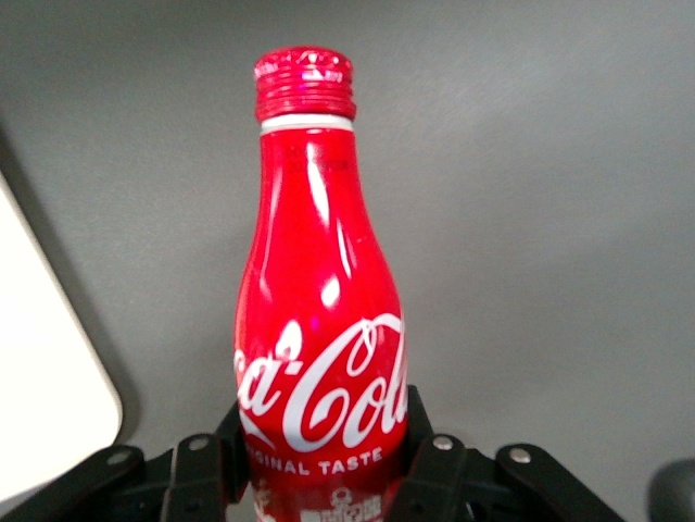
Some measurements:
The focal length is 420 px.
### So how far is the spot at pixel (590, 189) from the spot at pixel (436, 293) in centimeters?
12.9 centimetres

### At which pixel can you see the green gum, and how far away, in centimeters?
I can't tell, because I don't see any green gum.

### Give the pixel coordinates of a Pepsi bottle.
This photo doesn't show any Pepsi bottle.

